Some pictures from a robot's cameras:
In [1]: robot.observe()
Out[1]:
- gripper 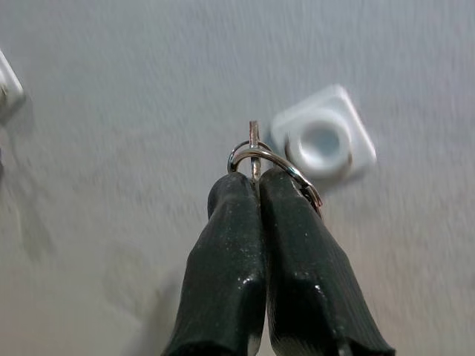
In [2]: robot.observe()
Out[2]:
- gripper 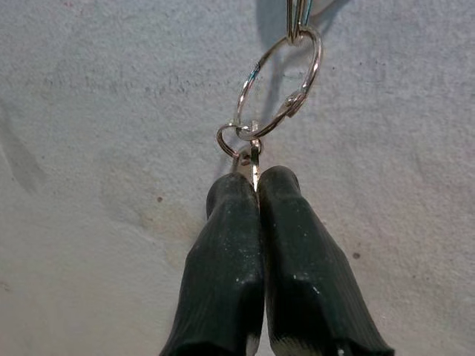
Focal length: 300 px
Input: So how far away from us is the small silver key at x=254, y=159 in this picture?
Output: about 127mm
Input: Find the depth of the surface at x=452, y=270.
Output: about 126mm
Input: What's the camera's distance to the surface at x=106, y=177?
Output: about 183mm
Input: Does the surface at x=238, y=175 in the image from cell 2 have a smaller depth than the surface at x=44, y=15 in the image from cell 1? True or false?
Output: true
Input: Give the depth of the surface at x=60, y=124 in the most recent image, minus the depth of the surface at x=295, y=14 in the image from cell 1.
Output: 46mm
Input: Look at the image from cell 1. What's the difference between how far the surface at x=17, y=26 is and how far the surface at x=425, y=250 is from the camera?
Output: about 57mm
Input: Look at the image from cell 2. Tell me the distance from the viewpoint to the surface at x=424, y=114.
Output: about 106mm
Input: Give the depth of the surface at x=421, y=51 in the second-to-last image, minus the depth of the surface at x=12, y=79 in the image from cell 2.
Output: -59mm
